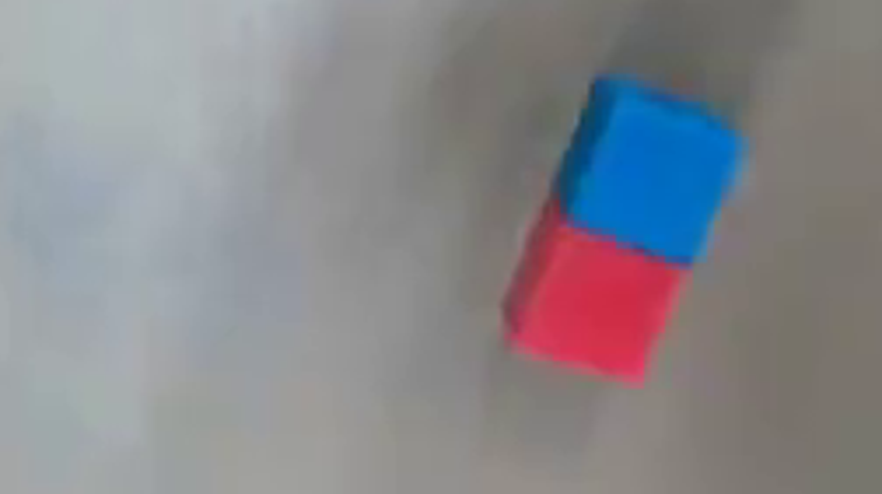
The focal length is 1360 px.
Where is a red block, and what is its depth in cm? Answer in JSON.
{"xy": [589, 303], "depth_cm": 34.5}
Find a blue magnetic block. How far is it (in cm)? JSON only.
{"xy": [652, 162], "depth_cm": 33.7}
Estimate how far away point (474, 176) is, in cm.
37.0
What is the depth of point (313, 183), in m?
0.368
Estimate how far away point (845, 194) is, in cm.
37.9
